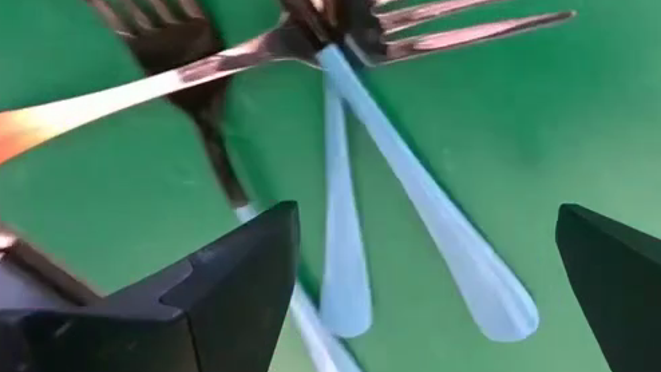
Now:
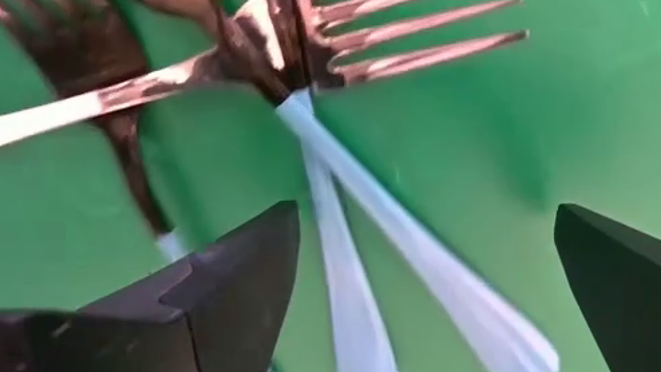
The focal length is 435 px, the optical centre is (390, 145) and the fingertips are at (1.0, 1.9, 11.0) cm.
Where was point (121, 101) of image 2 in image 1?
[197, 76]
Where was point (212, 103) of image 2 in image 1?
[278, 78]
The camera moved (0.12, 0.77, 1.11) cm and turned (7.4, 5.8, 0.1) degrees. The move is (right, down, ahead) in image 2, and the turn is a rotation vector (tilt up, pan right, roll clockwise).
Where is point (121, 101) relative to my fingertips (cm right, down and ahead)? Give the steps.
In image 1: (197, 76)
Lens distortion: small
Without the rotation = (197, 76) rotated by (-7.4, -5.8, -0.1) degrees = (144, 131)
Disparity in y = 131 - 101 = 30 px
Pixels from centre = 131 - 145 = -14 px
Depth = (focal length · move down - pixels from centre · move ahead) / disparity = (435 · 0.77 - (-14) · 1.11) / 30 = (334.95 - (-15.54)) / 30 = 350.49 / 30 = 11.7 cm
Right of the camera = (x - centre x) · depth / focal length = (121 - 390) · 11.7 / 435 = -7.2 cm
Down from the camera = (y - centre y) · depth / focal length = (101 - 145) · 11.7 / 435 = -1.2 cm
Offset = (right, down, depth) - fingertips = (-7.2, -1.2, 11.7) - (1.0, 1.9, 11.0) = (-8.2, -3.1, 0.7) cm
If I closed now, would that point be between the fingertips? no
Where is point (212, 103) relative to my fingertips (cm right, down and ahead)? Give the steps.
In image 1: (278, 78)
Lens distortion: small
Without the rotation = (278, 78) rotated by (-7.4, -5.8, -0.1) degrees = (231, 134)
Disparity in y = 134 - 103 = 31 px
Pixels from centre = 134 - 145 = -11 px
Depth = (focal length · move down - pixels from centre · move ahead) / disparity = (435 · 0.77 - (-11) · 1.11) / 31 = (334.95 - (-12.21)) / 31 = 347.16 / 31 = 11.2 cm
Right of the camera = (x - centre x) · depth / focal length = (212 - 390) · 11.2 / 435 = -4.6 cm
Down from the camera = (y - centre y) · depth / focal length = (103 - 145) · 11.2 / 435 = -1.1 cm
Offset = (right, down, depth) - fingertips = (-4.6, -1.1, 11.2) - (1.0, 1.9, 11.0) = (-5.6, -3.0, 0.2) cm
If I closed now, would that point be between the fingertips? no
